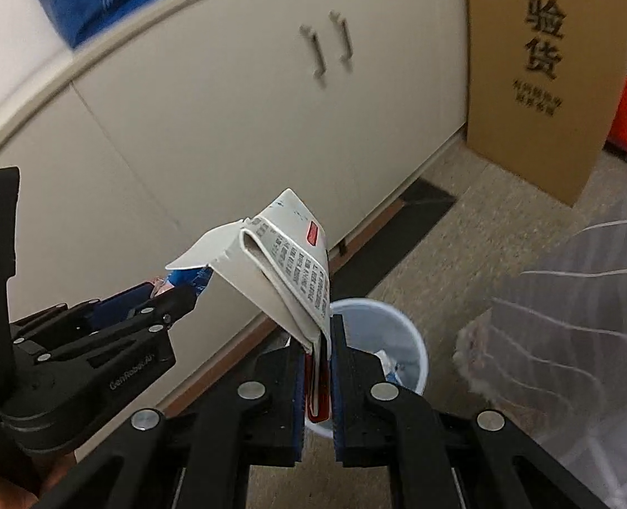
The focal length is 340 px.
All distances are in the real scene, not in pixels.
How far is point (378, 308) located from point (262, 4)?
0.53 metres

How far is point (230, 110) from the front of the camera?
0.48 metres

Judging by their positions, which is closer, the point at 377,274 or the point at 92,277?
the point at 92,277

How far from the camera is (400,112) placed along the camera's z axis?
76.4 cm

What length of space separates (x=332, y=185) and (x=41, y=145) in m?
0.59

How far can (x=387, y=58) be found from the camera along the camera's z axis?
0.63m

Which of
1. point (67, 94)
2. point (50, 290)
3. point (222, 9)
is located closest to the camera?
point (67, 94)

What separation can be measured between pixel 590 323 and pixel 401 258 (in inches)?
30.00

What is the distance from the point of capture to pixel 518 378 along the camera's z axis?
0.28 metres

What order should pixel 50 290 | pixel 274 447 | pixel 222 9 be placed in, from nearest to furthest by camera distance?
pixel 274 447 → pixel 222 9 → pixel 50 290

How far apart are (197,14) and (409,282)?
77.0 cm

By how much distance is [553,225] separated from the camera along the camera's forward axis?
2.743 ft

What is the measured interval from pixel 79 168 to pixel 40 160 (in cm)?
6.0

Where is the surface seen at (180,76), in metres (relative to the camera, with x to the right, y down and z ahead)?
(-0.182, -0.240, 0.397)

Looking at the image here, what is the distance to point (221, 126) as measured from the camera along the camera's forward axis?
0.49 m

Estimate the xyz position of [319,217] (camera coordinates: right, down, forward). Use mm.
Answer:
(13, -85, 787)

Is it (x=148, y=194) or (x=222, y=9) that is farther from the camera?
(x=148, y=194)

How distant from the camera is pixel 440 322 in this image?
2.621ft

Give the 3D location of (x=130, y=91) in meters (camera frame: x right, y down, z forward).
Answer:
(-0.238, -0.208, 0.362)

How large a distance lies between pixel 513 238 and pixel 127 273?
94.9cm

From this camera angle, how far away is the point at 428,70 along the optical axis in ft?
2.42

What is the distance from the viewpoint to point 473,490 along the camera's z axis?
0.06 m
